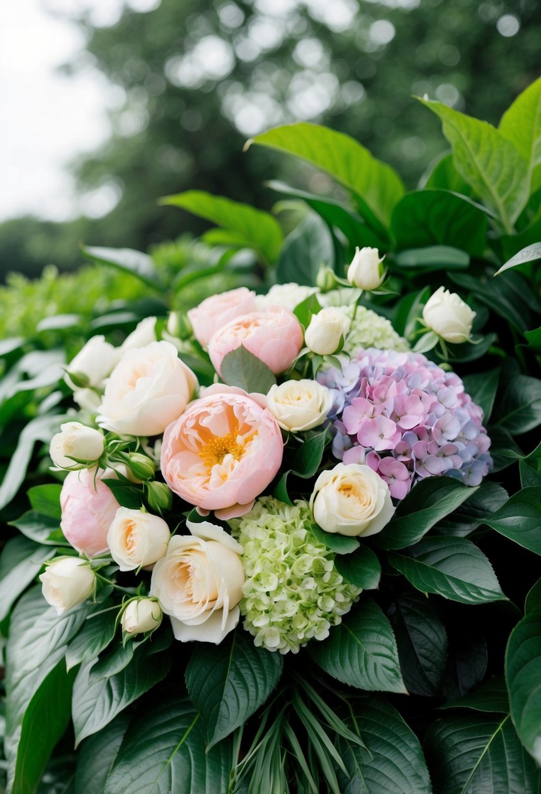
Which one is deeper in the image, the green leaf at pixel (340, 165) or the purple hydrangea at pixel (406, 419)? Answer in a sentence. The green leaf is the farther one.
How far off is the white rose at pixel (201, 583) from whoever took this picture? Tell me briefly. 25.1 in.
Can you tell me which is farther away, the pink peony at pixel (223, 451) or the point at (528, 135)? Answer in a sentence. The point at (528, 135) is further away.
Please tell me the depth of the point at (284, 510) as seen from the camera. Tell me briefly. Around 26.3 in.
